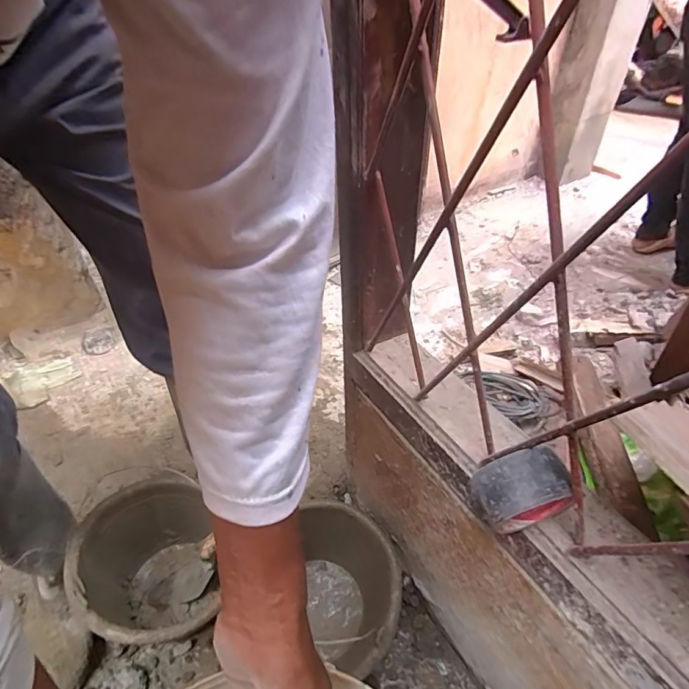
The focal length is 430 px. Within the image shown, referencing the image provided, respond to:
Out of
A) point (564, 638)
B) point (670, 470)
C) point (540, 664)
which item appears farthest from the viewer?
point (540, 664)

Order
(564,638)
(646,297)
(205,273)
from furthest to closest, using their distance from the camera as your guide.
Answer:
(646,297), (564,638), (205,273)

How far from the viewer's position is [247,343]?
0.843ft

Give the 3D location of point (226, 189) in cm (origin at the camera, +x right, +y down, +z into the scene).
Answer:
(-5.8, -7.6, 22.3)

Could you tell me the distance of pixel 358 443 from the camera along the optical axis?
0.698 meters

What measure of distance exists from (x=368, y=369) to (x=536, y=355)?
751mm

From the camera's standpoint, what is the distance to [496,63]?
165.1cm

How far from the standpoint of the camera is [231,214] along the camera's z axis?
0.755ft

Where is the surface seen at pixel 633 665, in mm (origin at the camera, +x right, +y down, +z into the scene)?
(232, 259, 323)

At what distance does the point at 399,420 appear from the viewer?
541 millimetres

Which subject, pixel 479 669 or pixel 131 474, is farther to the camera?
pixel 131 474

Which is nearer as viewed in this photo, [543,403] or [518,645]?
[518,645]

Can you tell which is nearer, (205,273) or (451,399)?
(205,273)

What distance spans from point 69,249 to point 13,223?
0.416ft

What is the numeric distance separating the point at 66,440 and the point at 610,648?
106.3 cm

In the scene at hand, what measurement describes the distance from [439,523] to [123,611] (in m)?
0.540

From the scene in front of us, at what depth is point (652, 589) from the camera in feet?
1.133

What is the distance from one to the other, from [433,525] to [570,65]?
202.7cm

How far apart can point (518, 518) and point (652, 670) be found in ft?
0.463

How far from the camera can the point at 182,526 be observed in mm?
753

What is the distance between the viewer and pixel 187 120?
21.2cm

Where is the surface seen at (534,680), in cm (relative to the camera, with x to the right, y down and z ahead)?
(20.9, 37.1, 44.3)

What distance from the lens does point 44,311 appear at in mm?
1214
